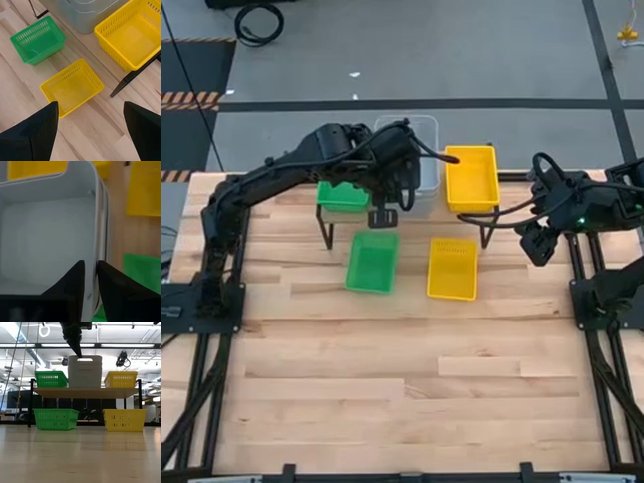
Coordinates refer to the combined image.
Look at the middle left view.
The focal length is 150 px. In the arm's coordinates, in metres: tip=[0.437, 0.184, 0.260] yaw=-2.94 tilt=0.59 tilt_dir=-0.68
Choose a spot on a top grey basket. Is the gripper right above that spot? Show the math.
Top grey basket: at (25, 237)
Where the gripper would land: (125, 260)
Gap right in the image ≈ -0.127 m
Gap up in the image ≈ 0.037 m
Image right, in the arm's axes = (cos(yaw), sin(yaw)) = (cos(-2.94), sin(-2.94)) = (-0.980, -0.200)
Image up, in the arm's axes = (-sin(yaw), cos(yaw)) = (0.200, -0.980)
Move = gap right × image right + gap up × image up = -0.127 × (-0.980, -0.200) + 0.037 × (0.200, -0.980) = (0.132, -0.011) m
Goal = tip + move = (0.437, 0.184) + (0.132, -0.011) = (0.569, 0.173) m
Distance to move = √(0.132² + (-0.011)²) = 0.132 m
Lined up (within 0.02 m)? 0.132 ≥ 0.02, so no
